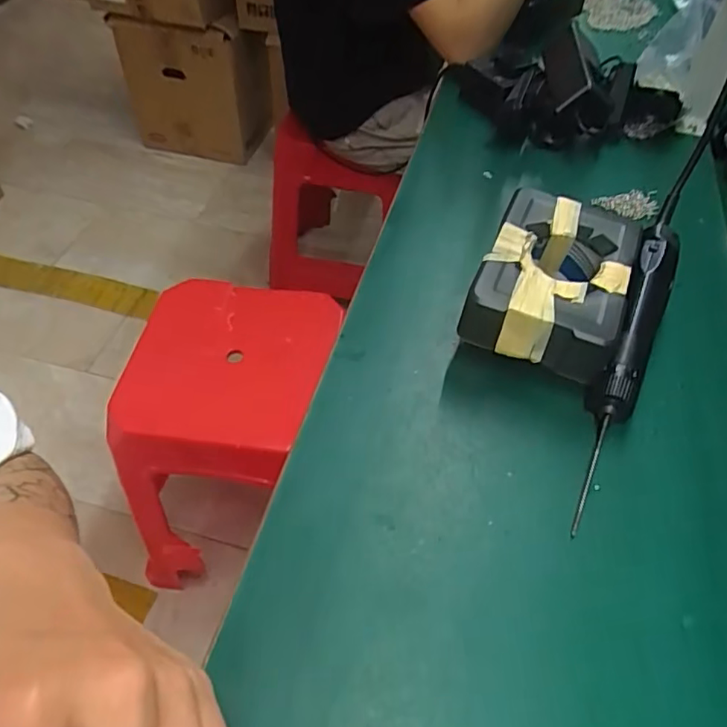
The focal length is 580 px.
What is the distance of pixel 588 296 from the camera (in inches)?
17.31

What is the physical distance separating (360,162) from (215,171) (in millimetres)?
1067

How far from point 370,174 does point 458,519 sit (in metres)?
0.918

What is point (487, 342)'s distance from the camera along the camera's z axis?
1.489 ft

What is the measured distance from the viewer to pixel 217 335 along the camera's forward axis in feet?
2.819

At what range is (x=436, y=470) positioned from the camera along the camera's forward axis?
1.388 ft

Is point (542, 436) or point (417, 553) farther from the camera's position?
point (542, 436)

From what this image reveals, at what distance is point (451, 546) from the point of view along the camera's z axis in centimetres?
38.6

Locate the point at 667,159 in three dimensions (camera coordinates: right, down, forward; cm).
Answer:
(37.7, -25.3, 71.8)

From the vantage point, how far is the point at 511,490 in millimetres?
412

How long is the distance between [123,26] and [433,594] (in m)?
2.126

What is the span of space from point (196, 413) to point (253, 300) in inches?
7.95

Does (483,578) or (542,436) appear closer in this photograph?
(483,578)

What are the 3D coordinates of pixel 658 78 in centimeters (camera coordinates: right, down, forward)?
(40.8, -39.4, 80.0)

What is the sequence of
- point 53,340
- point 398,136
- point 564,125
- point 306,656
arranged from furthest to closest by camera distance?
point 53,340
point 398,136
point 564,125
point 306,656

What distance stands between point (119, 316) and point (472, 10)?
1.144 metres

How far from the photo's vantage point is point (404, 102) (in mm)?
1059

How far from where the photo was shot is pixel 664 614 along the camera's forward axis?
368mm

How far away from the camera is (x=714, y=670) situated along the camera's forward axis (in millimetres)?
348

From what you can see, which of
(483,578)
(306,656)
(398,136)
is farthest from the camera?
(398,136)

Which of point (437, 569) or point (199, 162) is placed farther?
point (199, 162)

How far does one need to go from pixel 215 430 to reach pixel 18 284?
1.174 m

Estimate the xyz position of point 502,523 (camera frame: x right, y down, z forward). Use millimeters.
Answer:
(95, 109, 397)
